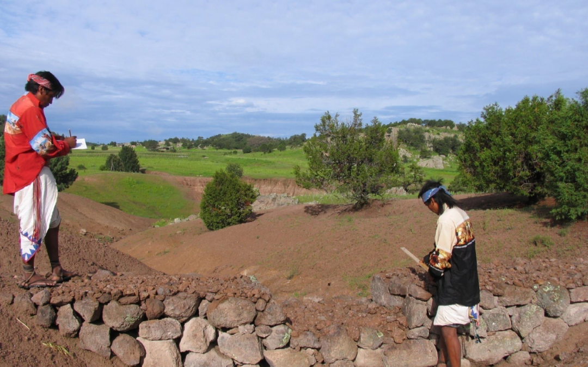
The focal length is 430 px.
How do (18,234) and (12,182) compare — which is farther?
(18,234)

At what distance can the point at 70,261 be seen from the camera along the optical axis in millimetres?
6242

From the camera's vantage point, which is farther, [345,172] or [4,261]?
[345,172]

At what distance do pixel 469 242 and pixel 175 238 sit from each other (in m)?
16.3

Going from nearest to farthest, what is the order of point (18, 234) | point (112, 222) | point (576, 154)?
point (18, 234) → point (576, 154) → point (112, 222)

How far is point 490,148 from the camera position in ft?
51.5

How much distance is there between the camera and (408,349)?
15.5 ft

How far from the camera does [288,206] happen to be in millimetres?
22672

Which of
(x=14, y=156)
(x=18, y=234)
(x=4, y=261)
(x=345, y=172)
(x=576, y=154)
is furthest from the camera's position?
(x=345, y=172)

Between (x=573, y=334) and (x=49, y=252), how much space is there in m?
5.96

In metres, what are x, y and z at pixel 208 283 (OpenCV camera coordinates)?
(-0.91, 1.07, 4.59)

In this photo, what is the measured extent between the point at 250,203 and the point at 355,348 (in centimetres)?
1542

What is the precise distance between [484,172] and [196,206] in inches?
947

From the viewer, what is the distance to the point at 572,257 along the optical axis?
324 inches

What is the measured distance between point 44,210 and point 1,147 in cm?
2565

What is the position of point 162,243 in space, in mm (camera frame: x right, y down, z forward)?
(-5554, 2541, 18125)

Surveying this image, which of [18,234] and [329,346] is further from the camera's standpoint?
[18,234]

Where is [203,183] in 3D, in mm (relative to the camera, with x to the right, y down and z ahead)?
(-9091, -27, 43031)

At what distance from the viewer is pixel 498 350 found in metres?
4.91

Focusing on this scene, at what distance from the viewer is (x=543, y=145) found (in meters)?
11.3

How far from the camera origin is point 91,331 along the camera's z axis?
13.4 ft

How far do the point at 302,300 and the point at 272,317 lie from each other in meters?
0.95

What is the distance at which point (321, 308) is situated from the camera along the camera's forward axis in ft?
16.5
